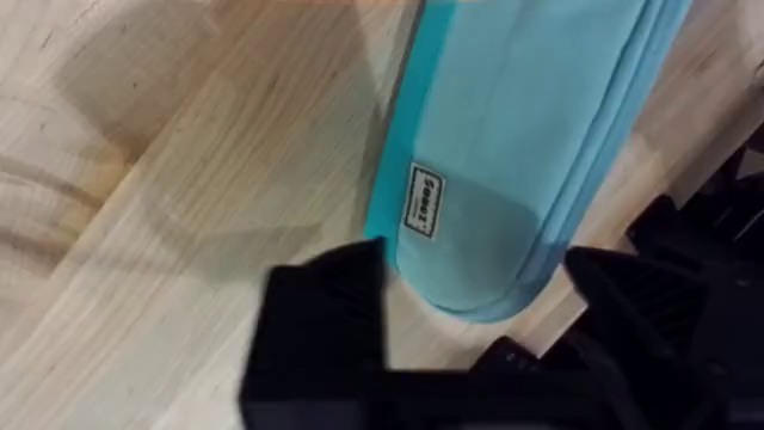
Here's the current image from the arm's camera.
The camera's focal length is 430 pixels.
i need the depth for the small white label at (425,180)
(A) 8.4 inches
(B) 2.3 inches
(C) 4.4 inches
A
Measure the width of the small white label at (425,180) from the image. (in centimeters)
1.7 centimeters
